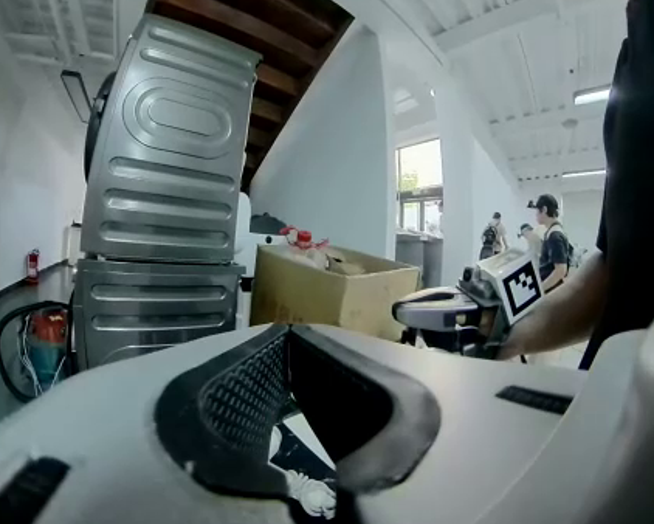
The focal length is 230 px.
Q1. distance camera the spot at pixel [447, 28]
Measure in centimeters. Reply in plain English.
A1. From where the picture was taken, the spot at pixel [447, 28] is about 126.4 centimeters away.

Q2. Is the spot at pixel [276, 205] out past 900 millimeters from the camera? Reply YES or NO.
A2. YES

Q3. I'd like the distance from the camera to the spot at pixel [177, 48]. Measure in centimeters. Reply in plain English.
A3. From the lens, the spot at pixel [177, 48] is about 47.0 centimeters away.

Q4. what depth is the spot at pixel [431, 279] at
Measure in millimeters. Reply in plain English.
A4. The distance between the lens and the spot at pixel [431, 279] is 1961 millimeters.

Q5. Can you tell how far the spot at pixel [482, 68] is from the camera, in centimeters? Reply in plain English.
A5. The spot at pixel [482, 68] lies at roughly 172.5 centimeters from the camera.

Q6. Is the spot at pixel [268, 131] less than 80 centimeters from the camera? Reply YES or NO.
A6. NO

